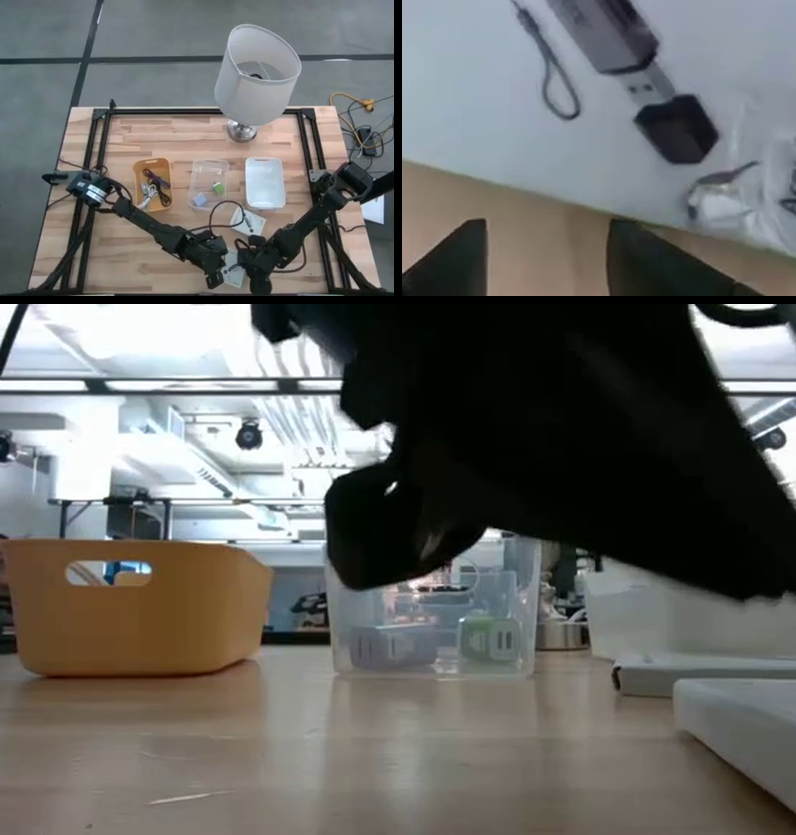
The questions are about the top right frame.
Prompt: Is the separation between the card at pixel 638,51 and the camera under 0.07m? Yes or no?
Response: no

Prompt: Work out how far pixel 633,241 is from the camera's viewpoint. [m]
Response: In this image, the depth of pixel 633,241 is roughly 0.10m.

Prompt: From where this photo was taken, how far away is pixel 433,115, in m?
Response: The z-distance from the camera to pixel 433,115 is 0.12m.

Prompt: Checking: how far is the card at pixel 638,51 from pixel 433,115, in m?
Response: The distance from the card at pixel 638,51 to pixel 433,115 is 0.05m.

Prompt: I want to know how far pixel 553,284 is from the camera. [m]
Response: From the lens, pixel 553,284 is about 0.12m away.

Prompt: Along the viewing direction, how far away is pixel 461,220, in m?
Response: The depth of pixel 461,220 is 0.13m.

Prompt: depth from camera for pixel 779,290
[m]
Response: Pixel 779,290 sits 0.12m from the camera.

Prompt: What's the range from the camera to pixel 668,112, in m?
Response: Pixel 668,112 appears at a camera distance of 0.11m.

